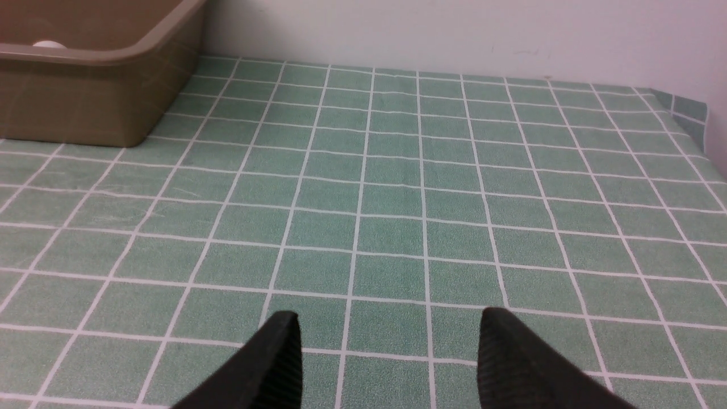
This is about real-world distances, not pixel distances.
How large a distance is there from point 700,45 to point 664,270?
322 mm

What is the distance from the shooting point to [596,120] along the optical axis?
19.44 inches

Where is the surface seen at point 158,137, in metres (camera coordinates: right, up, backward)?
(-0.174, 0.061, -0.416)

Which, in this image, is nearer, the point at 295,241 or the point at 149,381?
the point at 149,381

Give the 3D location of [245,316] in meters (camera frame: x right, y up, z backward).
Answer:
(-0.071, -0.056, -0.285)

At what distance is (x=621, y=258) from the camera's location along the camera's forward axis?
34.2 centimetres

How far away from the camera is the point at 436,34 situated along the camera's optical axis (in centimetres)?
53.4

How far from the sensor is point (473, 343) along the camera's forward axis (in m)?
0.281

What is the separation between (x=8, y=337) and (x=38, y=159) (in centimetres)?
16.9

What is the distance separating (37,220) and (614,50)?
538mm

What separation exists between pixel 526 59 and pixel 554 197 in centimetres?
22.0

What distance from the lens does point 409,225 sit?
35.4 centimetres

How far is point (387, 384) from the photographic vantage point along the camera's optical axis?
25.7 centimetres

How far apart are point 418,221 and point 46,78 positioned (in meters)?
0.272

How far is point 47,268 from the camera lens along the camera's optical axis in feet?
0.990

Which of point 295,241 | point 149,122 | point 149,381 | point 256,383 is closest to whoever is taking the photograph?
point 256,383

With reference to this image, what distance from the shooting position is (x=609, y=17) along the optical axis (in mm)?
518

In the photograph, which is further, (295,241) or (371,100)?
(371,100)

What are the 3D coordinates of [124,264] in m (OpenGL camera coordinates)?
(-0.149, -0.030, -0.308)

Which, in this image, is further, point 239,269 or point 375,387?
point 239,269

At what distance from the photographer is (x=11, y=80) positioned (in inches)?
13.87

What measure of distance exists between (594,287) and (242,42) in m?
0.421

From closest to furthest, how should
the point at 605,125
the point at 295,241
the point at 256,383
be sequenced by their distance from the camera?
the point at 256,383, the point at 295,241, the point at 605,125
